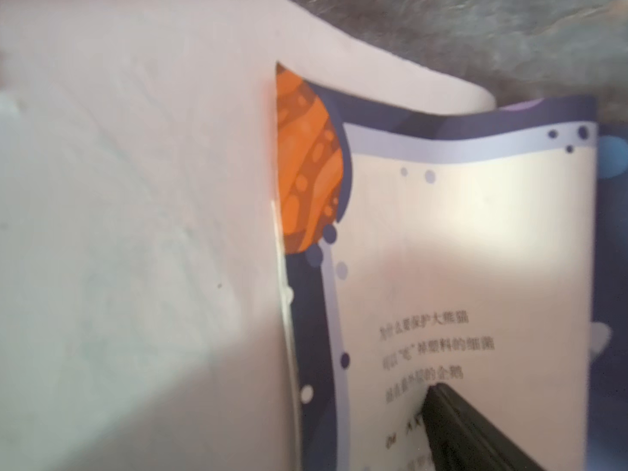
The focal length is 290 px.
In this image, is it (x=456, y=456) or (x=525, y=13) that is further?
(x=525, y=13)

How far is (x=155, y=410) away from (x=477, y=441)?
3.27 inches

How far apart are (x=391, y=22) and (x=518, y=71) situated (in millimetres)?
86

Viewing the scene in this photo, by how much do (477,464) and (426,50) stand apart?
0.644ft

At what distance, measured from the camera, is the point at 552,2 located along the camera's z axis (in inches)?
6.29

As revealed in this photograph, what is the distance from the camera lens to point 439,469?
92 mm

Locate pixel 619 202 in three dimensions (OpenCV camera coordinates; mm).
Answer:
(124, -12, 129)

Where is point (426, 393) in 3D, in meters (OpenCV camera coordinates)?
(0.038, 0.050, 0.101)

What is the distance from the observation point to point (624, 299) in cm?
12.6

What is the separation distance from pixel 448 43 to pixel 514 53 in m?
0.036

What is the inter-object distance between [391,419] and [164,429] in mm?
70

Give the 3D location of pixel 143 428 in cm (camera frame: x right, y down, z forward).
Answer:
(-4.4, 4.7, 7.1)

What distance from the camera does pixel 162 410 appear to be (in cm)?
7.4

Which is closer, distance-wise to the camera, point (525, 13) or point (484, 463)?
point (484, 463)

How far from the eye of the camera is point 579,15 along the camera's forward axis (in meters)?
0.154

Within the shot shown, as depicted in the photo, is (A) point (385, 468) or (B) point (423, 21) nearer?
(A) point (385, 468)

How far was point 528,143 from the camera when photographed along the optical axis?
0.128 metres

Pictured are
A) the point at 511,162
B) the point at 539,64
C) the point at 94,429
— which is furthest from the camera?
the point at 539,64

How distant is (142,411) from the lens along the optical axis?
2.82 inches

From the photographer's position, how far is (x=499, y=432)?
0.251ft

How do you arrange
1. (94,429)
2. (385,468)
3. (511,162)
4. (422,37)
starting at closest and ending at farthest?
(94,429) < (385,468) < (511,162) < (422,37)

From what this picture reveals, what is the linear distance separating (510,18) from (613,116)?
72 mm

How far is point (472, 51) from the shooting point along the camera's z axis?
17.4cm
